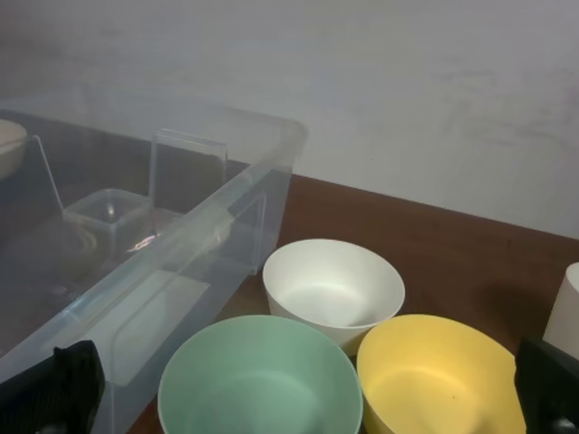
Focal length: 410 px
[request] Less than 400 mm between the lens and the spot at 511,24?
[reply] no
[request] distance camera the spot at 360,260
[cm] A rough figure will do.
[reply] 39 cm
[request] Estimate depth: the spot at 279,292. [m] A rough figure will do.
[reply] 0.38 m
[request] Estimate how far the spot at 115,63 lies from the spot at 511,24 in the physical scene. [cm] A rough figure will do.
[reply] 59 cm
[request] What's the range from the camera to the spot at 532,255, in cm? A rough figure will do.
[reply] 51 cm
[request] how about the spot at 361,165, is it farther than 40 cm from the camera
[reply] yes
